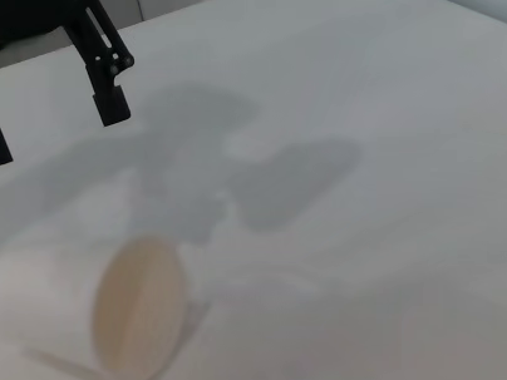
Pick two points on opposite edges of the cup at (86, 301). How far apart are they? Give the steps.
Physical span ≈ 5.6 cm
Edge pixels: (81, 247), (93, 370)
Span in pixels = √((93 - 81)² + (370 - 247)²) = 124 px
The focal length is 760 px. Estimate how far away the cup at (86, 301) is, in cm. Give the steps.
Depth = focal length · physical span / span in pixels = 760 · 5.6 / 124 = 34.3 cm
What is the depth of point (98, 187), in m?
0.524
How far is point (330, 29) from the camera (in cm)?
68.1
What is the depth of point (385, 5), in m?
0.707
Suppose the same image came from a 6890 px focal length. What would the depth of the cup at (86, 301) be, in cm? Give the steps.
Depth = focal length · physical span / span in pixels = 6890 · 5.6 / 124 = 311.2 cm
